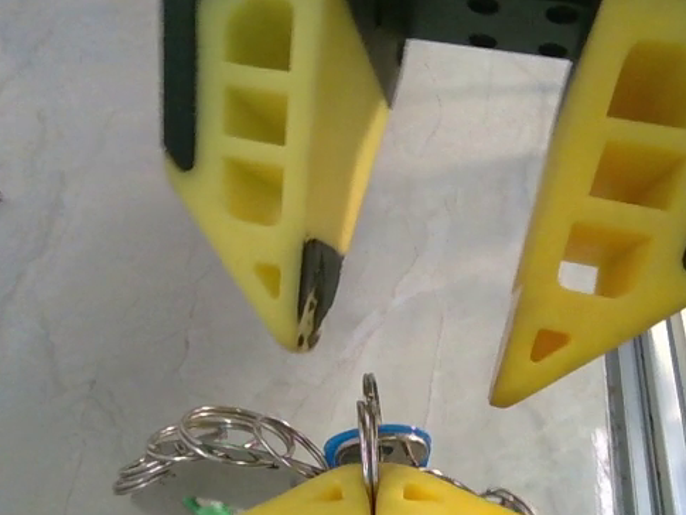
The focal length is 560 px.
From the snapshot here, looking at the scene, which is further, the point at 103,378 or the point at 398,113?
the point at 398,113

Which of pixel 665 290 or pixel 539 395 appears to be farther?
pixel 539 395

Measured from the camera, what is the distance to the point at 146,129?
1.538 ft

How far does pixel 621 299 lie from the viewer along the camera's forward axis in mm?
75

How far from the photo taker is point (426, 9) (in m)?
0.12

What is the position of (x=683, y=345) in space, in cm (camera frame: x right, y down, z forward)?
(19.0, 4.9, 29.6)

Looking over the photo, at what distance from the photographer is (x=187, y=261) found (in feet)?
1.21

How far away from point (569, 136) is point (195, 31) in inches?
2.22

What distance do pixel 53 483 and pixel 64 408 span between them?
0.04 metres

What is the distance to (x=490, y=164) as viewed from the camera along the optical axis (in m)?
0.41

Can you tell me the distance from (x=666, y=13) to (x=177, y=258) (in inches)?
13.37

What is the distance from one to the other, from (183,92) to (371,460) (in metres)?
0.07

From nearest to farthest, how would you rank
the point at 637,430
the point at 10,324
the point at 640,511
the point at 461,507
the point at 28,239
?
the point at 461,507 → the point at 640,511 → the point at 637,430 → the point at 10,324 → the point at 28,239

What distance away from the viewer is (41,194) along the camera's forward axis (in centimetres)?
42.5

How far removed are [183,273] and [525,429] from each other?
0.747ft

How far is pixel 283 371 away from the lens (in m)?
0.31

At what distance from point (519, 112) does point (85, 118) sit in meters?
0.36

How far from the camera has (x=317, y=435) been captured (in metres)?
0.28

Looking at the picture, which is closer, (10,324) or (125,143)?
(10,324)

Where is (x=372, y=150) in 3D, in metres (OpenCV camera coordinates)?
(0.007, -0.023, 0.121)

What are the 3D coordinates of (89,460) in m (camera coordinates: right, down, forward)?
(-0.130, 0.104, 0.284)

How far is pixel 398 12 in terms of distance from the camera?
122 millimetres

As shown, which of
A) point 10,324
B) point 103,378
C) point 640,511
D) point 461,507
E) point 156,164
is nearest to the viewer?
point 461,507
